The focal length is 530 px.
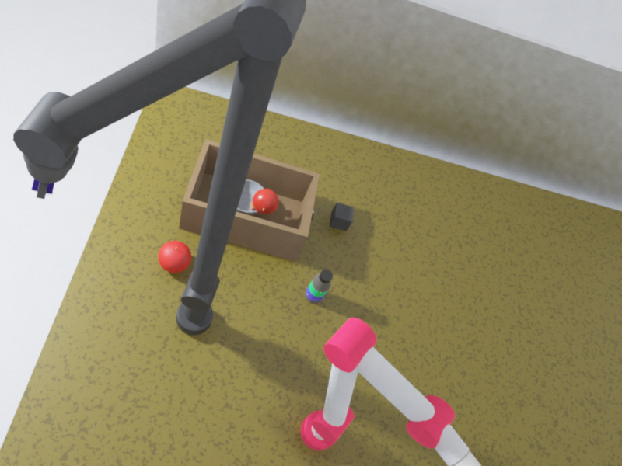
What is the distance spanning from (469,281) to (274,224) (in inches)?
23.20

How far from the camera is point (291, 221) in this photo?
1400 millimetres

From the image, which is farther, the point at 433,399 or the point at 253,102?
the point at 433,399

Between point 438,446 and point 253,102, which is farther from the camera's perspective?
point 438,446

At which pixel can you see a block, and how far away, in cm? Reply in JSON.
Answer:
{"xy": [341, 217], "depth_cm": 139.5}

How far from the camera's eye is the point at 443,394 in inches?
49.59

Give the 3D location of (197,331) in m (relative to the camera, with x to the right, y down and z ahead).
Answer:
(-0.248, 0.214, 1.149)

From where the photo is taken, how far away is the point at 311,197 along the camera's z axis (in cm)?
131.0

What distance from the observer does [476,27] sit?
1.334m

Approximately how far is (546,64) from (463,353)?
794mm

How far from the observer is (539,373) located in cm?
136.5

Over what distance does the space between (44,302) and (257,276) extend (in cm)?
104.9

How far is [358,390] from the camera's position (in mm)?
1207

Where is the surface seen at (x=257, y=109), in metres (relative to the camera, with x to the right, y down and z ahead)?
(-0.062, -0.144, 0.618)

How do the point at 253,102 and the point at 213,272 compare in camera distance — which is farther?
the point at 213,272

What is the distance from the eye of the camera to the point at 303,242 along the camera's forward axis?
126.8cm

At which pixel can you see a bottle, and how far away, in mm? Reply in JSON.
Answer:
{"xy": [319, 286], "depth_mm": 1226}

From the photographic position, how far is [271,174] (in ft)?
4.489

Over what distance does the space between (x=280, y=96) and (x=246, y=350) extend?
31.13 inches
